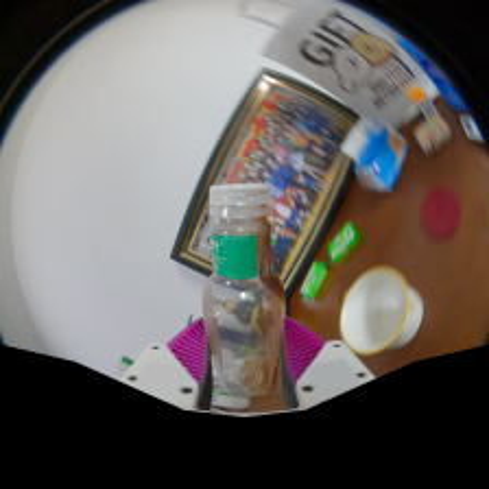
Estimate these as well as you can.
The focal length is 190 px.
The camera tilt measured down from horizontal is 12 degrees.
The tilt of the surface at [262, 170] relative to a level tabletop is 79 degrees.
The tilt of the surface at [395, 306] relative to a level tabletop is 24 degrees.
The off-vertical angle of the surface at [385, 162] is 31 degrees.
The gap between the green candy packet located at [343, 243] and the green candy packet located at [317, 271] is 4 cm.
